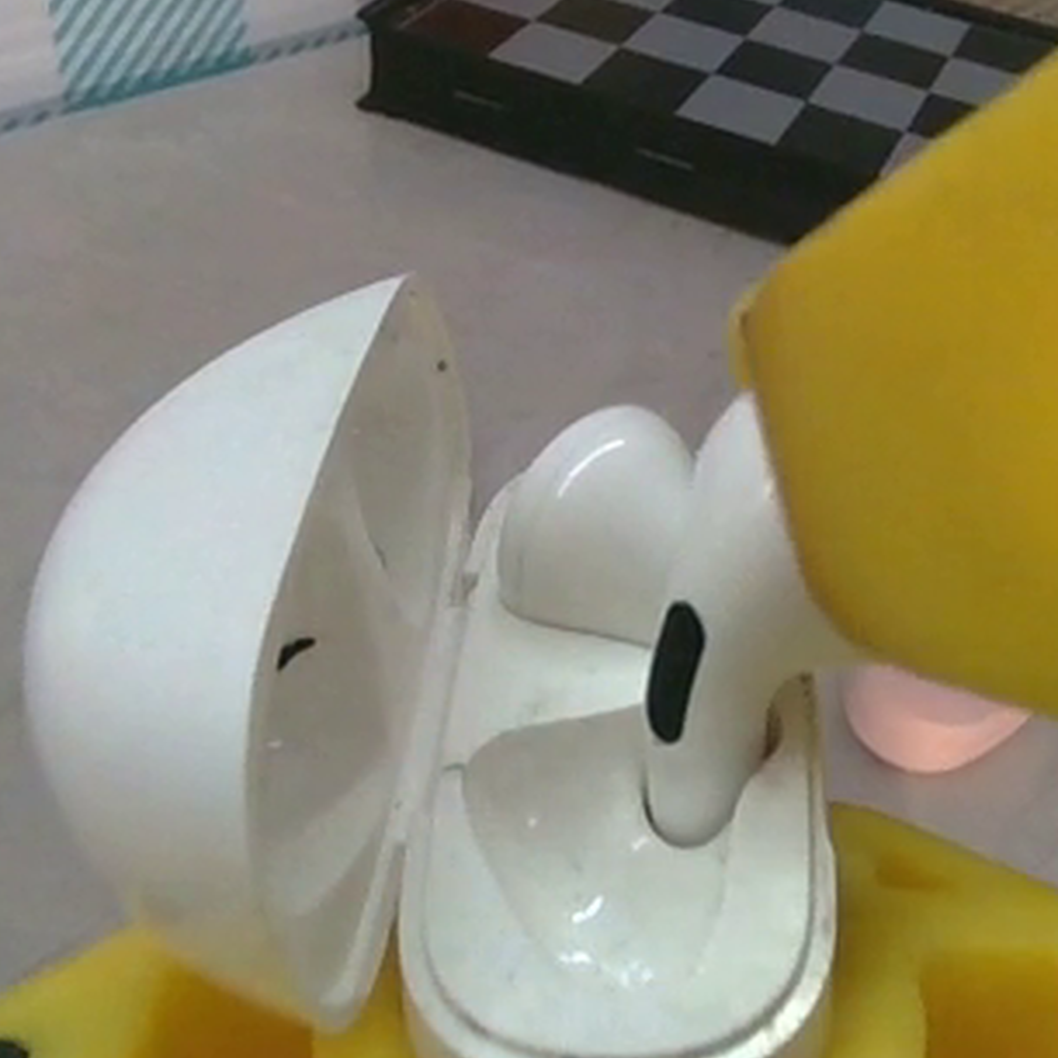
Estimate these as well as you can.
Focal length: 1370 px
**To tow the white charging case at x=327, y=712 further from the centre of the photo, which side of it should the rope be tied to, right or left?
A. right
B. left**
B. left

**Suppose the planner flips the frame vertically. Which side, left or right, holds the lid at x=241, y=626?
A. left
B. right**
A. left

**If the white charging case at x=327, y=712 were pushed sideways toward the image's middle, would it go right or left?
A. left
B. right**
B. right

